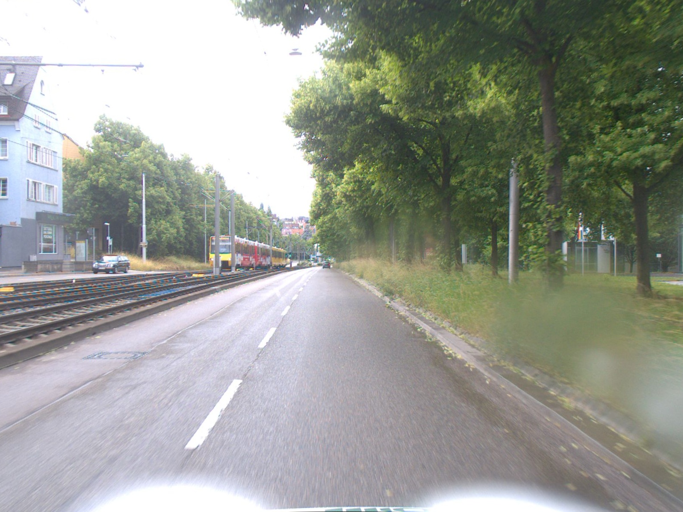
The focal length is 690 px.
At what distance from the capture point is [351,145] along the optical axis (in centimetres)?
2288

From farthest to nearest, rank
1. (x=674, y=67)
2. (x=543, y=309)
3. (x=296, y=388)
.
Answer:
(x=674, y=67), (x=543, y=309), (x=296, y=388)

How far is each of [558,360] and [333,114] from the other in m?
13.5

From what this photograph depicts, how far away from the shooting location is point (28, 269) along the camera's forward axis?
46614 millimetres

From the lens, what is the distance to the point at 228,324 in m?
14.8

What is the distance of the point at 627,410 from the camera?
5.72 m

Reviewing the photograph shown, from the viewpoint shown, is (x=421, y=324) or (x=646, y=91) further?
(x=646, y=91)

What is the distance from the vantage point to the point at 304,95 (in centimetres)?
2023

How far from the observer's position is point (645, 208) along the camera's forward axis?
85.0 feet

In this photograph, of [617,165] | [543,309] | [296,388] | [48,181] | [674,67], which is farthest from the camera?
[48,181]

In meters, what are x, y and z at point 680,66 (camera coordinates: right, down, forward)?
(4.69, -2.50, 9.51)

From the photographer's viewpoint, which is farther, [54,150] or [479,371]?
[54,150]

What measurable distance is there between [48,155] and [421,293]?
173 ft

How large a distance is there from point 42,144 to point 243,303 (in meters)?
47.1

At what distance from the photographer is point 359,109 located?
65.3 ft

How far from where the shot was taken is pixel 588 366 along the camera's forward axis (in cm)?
700

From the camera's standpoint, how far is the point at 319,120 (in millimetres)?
19986

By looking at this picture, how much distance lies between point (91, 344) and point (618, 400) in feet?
27.5

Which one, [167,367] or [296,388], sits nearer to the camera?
[296,388]

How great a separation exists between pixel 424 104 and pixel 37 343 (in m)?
9.17

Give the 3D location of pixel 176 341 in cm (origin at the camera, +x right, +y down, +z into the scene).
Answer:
(-286, 141, 1200)

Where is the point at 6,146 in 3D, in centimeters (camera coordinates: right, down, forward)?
(-2745, -854, 5652)

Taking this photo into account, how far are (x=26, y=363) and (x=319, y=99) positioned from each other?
12137 millimetres
